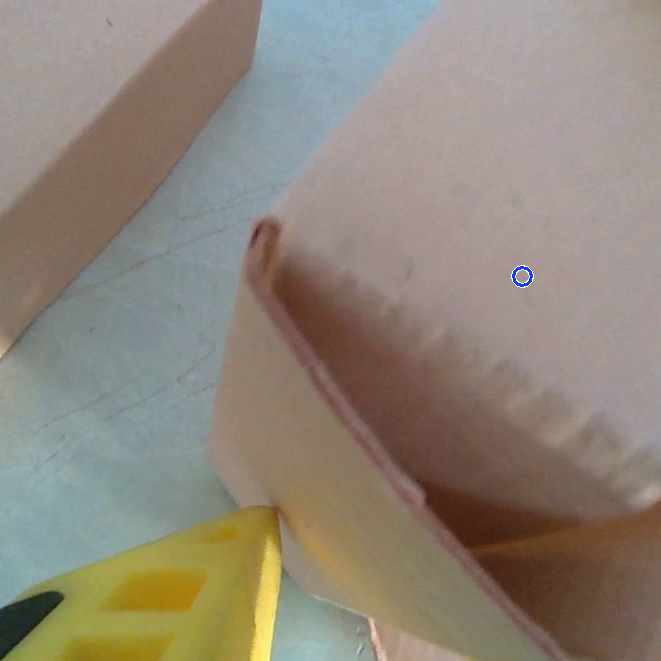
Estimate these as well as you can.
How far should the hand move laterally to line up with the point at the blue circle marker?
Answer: right by 1.2 centimeters
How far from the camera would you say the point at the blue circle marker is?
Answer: approximately 4.4 centimeters
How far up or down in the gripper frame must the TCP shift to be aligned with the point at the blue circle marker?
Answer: up by 5.7 centimeters
